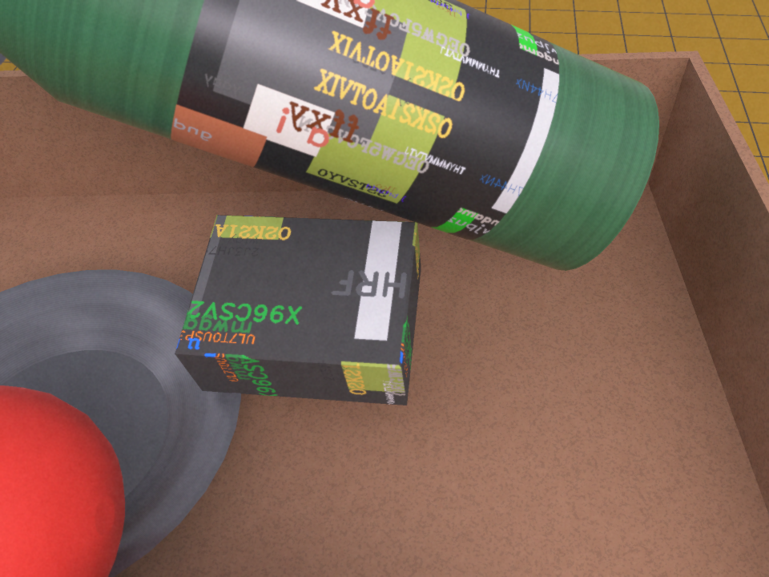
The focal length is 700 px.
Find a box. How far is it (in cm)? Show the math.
Pixel: (305, 309)
Endpoints: (291, 397), (304, 218)
Size in the image = sqrt((304 - 291)^2 + (397 - 218)^2) = 179 px
Actual size ≈ 6.7 cm
Distance = focal length * actual size / size in the image = 700 * 6.7 / 179 = 26.2 cm
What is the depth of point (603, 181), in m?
0.230
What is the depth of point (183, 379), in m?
0.282
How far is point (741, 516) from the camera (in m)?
0.246
